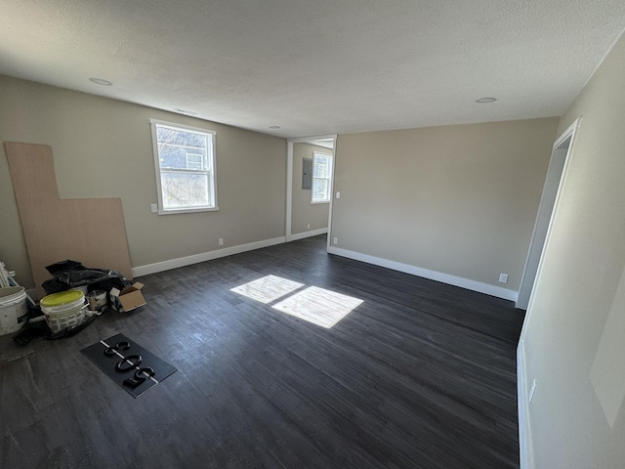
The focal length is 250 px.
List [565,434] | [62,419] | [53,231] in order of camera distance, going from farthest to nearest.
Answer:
[53,231] → [62,419] → [565,434]

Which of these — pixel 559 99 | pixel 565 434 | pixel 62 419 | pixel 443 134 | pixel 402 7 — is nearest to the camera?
pixel 565 434

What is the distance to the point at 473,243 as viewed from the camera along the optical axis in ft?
12.0

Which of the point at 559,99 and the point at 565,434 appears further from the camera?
the point at 559,99

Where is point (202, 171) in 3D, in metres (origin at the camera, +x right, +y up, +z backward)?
(-1.88, 1.08, -4.22)

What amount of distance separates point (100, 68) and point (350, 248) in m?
4.29

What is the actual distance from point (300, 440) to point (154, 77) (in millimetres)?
3187

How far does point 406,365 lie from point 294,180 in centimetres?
463

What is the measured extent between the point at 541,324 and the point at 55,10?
3655 millimetres

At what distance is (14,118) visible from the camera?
2.54 meters

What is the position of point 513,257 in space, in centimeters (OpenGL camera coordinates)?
(276, -32, -339)

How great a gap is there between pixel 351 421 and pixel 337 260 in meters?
3.37

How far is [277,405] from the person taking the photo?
1671 millimetres

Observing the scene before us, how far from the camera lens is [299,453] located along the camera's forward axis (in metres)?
1.38

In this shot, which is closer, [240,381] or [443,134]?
[240,381]

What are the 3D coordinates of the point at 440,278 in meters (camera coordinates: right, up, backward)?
(2.08, -0.72, -4.00)

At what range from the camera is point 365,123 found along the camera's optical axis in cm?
382

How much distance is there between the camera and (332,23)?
1.40 m

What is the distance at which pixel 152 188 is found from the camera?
365 centimetres

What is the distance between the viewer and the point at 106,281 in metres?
2.85

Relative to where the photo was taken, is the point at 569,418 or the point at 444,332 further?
the point at 444,332

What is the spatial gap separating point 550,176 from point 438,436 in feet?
10.4

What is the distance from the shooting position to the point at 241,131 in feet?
15.2
